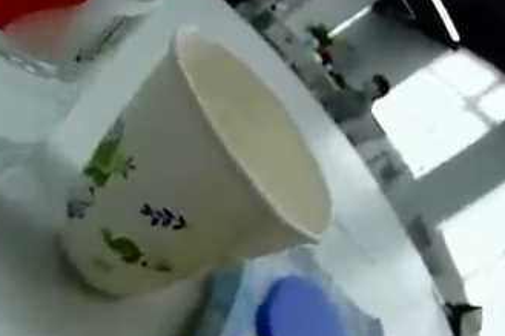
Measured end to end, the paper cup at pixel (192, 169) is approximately 8 centimetres.
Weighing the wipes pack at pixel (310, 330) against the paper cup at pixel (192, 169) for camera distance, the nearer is the paper cup.
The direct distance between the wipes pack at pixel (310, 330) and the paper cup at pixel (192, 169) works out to 16 centimetres.
